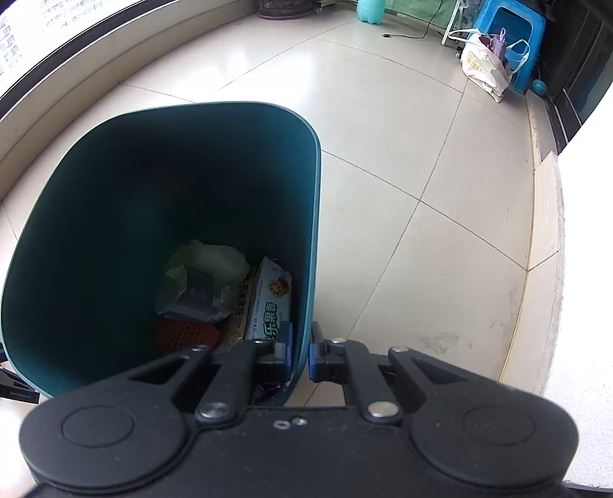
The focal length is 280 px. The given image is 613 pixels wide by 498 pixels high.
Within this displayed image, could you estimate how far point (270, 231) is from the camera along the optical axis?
0.955 feet

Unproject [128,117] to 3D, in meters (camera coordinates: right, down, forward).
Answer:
(-0.131, -0.112, 0.166)

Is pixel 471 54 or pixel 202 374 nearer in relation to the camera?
pixel 202 374

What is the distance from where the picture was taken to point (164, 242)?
11.47 inches

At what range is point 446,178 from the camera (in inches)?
21.71

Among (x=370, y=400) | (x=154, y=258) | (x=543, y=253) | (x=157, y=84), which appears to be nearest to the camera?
(x=370, y=400)

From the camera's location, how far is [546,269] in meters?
0.408

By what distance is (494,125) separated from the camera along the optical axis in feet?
2.212

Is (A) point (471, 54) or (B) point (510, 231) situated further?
(A) point (471, 54)

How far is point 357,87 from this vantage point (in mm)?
677

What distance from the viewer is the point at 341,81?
0.690 m

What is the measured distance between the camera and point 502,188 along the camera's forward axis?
0.558 metres

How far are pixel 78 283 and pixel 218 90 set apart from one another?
0.675 meters

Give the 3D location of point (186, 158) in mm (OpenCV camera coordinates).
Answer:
(-95, -88, 212)

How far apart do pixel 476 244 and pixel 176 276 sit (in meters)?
0.518

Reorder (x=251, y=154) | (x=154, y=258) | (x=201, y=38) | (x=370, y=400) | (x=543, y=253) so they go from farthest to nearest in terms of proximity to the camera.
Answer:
(x=201, y=38)
(x=543, y=253)
(x=154, y=258)
(x=251, y=154)
(x=370, y=400)

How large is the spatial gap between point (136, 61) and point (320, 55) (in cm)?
66.6

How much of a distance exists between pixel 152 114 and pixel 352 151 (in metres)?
0.465

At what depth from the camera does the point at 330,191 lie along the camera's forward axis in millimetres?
516

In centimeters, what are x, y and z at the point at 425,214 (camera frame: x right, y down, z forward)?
(23.5, -9.7, 50.7)

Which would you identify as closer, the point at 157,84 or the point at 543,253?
the point at 543,253

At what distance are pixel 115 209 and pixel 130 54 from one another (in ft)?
3.117

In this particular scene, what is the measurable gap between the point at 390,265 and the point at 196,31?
1212mm
